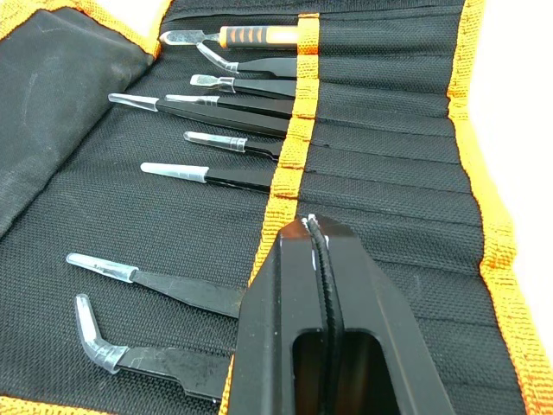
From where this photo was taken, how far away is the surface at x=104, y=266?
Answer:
10.3 centimeters
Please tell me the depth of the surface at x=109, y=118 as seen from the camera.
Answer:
15.3 centimeters
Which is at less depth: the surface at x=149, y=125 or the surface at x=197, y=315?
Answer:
The surface at x=197, y=315
